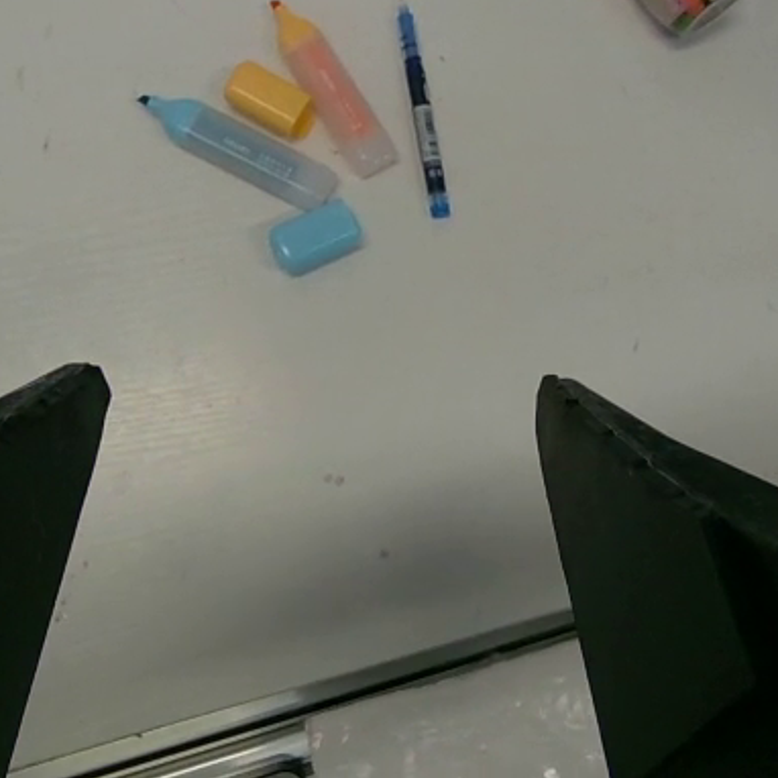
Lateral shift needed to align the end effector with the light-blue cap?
Left 0.5 inches.
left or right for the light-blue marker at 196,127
Left.
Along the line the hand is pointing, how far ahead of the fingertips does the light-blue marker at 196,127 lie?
8.8 inches.
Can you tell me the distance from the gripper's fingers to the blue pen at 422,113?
11.0 inches.
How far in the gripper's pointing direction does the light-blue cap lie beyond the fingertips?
6.9 inches.
